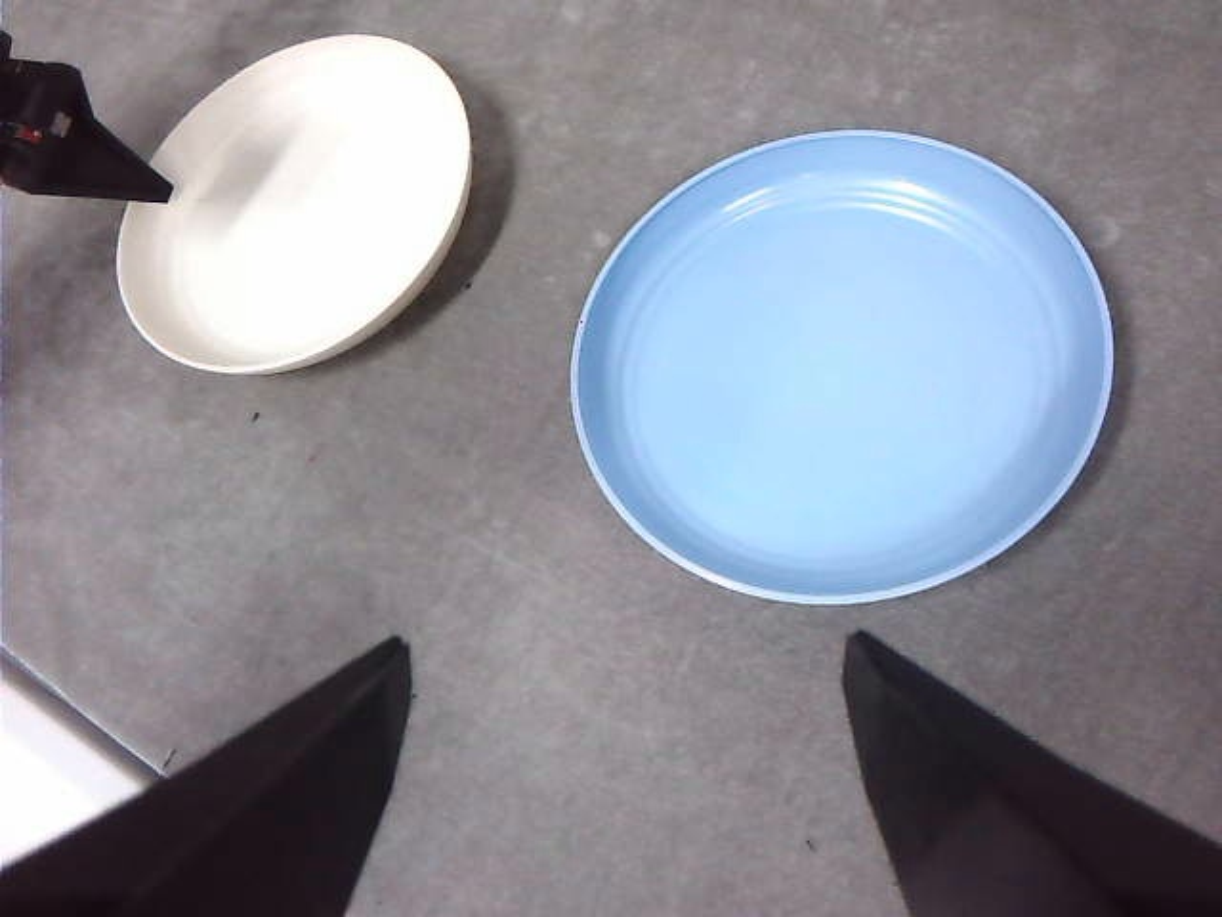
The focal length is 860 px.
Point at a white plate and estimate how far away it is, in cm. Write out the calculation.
Location: (319, 172)
Edges: (158, 349), (438, 68)
Span in the image = sqrt((438 - 158)**2 + (349 - 68)**2) = 397 px
Actual span ~ 19.7 cm
Distance = focal length * actual span / span in the image = 860 * 19.7 / 397 = 42.7 cm
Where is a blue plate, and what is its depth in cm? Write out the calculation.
Location: (842, 352)
Edges: (573, 367), (1110, 367)
Span in the image = 1110 - 573 = 537 px
Actual span ~ 19.7 cm
Distance = focal length * actual span / span in the image = 860 * 19.7 / 537 = 31.5 cm
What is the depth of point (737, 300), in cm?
36.6
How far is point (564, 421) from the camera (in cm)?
37.7
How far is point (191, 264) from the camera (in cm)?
45.6
